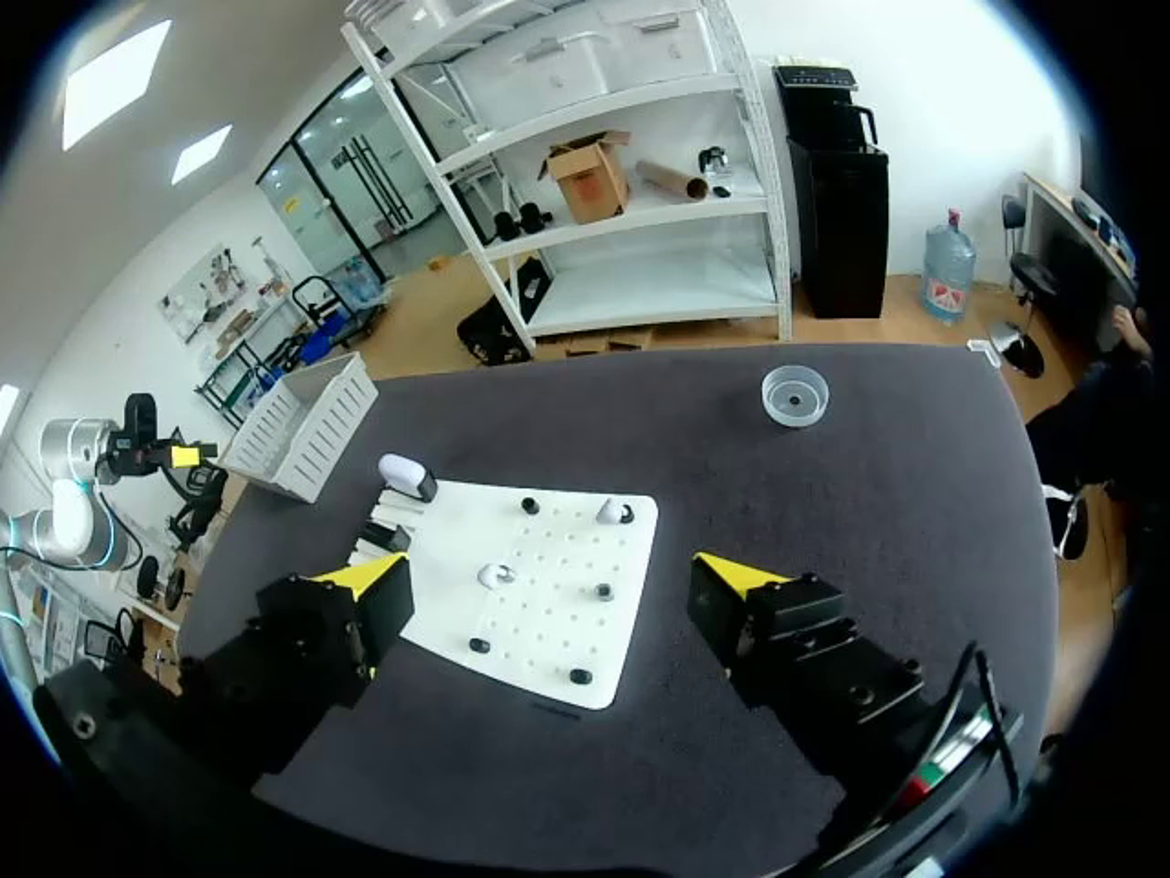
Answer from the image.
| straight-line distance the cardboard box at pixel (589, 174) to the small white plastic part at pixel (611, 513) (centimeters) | 115.2 |
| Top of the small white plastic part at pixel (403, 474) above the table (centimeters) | 5.8 |
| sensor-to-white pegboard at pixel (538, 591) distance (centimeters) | 26.7 |
